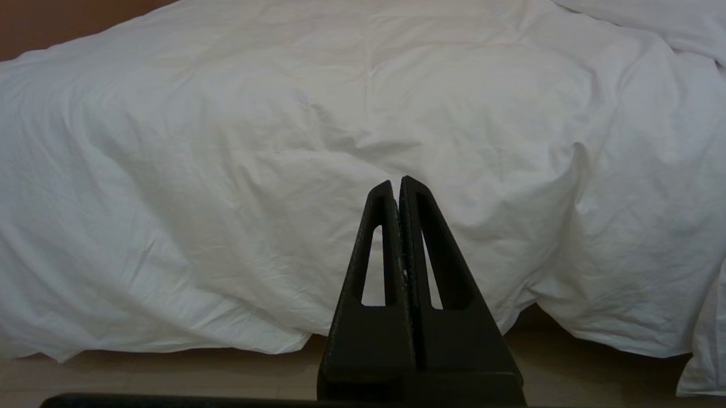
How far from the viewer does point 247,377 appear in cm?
81.7

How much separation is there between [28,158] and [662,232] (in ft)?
2.983

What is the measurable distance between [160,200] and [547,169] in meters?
0.541

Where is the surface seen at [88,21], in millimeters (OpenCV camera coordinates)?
(-1397, -928, 1929)

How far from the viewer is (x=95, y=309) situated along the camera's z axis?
60.1cm

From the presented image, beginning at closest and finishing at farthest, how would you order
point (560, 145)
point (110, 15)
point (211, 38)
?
point (560, 145), point (211, 38), point (110, 15)

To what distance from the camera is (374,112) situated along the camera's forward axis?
20.90 inches

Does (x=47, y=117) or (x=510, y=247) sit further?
(x=47, y=117)

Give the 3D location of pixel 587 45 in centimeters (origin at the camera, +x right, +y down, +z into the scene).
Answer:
(37.5, -26.5, 62.9)

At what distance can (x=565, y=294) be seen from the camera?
591 mm

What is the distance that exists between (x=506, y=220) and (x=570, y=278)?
0.541 ft

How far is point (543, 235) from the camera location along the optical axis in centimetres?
52.3

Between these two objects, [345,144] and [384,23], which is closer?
[345,144]

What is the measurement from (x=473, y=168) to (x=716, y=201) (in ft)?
1.039

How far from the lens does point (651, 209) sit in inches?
19.65

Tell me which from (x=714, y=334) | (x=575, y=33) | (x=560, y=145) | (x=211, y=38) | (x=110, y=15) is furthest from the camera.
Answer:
(x=110, y=15)

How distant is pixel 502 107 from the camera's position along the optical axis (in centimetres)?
51.9

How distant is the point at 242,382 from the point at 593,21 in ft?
3.479

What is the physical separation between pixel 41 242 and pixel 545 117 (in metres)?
0.759

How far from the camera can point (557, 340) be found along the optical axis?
84.6 cm

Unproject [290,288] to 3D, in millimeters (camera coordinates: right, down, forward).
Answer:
(-110, 128, 574)

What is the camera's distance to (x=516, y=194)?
49.8 centimetres

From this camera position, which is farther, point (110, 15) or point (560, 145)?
point (110, 15)
